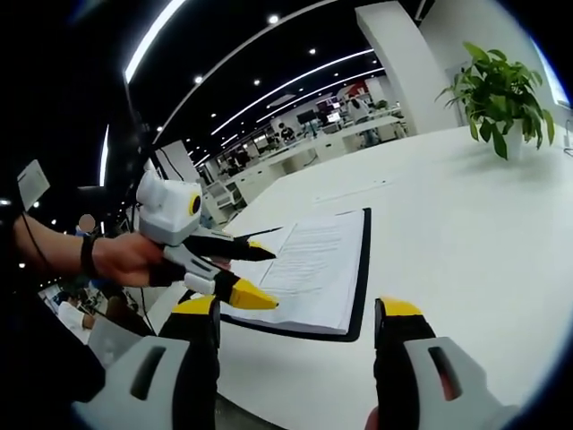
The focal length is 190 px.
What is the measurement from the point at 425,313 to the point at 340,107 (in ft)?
17.709

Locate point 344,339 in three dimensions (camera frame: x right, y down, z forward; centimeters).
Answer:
(6.1, 14.5, 19.1)

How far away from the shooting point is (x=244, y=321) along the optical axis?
0.930ft

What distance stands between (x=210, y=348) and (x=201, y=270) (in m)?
0.131

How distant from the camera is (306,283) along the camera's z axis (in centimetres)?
29.8

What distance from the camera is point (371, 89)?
5.403 meters

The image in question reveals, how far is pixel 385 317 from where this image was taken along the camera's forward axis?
6.8 cm

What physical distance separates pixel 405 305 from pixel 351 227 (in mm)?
320

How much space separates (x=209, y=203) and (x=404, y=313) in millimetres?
3877

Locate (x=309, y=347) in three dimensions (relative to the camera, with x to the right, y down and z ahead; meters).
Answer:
(0.020, 0.163, 0.202)

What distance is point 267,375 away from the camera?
0.181m

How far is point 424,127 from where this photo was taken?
194.7cm

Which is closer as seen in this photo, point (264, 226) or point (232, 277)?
point (232, 277)

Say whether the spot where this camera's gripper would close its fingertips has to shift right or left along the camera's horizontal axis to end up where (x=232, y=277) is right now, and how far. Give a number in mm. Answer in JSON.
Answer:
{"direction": "left", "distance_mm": 67}

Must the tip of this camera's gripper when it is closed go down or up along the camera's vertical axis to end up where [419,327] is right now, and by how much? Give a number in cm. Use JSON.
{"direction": "up", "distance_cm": 1.8}

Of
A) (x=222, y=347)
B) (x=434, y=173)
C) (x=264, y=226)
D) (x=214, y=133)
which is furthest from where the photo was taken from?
(x=214, y=133)

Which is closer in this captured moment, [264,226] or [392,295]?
[392,295]

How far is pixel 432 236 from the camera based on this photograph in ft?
0.839

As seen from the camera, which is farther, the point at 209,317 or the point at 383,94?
the point at 383,94

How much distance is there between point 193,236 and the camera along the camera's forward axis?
22.8 cm

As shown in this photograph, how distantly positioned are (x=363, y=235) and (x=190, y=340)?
34.8 centimetres

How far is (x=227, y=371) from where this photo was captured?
0.655 ft

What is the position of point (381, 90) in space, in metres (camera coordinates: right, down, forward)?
(3.305, -4.850, 5.301)

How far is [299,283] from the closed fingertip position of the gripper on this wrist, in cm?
18.6

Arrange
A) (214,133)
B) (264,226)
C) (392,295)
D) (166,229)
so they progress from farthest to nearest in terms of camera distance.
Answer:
1. (214,133)
2. (264,226)
3. (392,295)
4. (166,229)

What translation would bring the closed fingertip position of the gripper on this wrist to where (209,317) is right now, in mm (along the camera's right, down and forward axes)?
(-41, -19, -56)

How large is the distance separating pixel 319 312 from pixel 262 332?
0.099 meters
